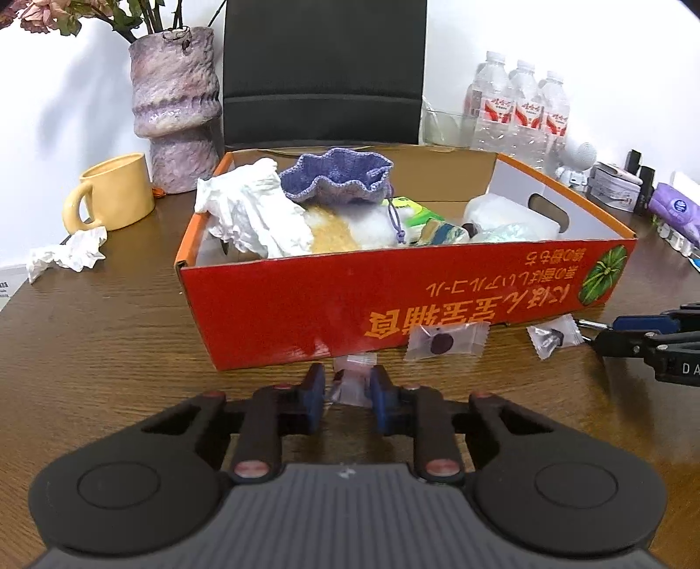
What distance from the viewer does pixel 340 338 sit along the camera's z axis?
17.4cm

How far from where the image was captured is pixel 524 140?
0.452 meters

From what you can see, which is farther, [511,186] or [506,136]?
[506,136]

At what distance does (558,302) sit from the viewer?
0.680ft

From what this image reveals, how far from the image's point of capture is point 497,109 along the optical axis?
0.416m

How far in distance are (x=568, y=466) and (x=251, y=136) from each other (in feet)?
1.442

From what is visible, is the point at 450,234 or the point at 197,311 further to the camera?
the point at 450,234

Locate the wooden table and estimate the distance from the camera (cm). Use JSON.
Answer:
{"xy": [110, 350], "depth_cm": 17.9}

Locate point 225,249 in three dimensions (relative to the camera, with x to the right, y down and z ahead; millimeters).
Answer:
(-69, -24, 172)

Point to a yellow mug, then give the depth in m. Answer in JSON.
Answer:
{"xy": [114, 193], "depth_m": 0.301}

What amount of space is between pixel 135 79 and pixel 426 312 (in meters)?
0.458

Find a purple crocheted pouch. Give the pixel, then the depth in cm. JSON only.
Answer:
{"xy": [337, 175], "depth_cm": 19.1}

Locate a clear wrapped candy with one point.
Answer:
(352, 381)

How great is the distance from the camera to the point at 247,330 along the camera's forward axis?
0.516 feet

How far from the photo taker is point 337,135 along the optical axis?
387 mm

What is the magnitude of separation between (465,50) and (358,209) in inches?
16.82

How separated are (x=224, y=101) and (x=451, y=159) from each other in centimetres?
29.4

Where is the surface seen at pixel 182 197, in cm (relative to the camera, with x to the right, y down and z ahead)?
(-23.3, -13.5, 40.0)

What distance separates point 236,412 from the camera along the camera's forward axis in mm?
90

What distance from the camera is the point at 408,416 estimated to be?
3.67 inches

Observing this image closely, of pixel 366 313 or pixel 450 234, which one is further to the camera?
pixel 450 234

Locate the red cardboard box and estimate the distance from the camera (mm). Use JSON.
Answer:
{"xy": [306, 302], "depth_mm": 153}
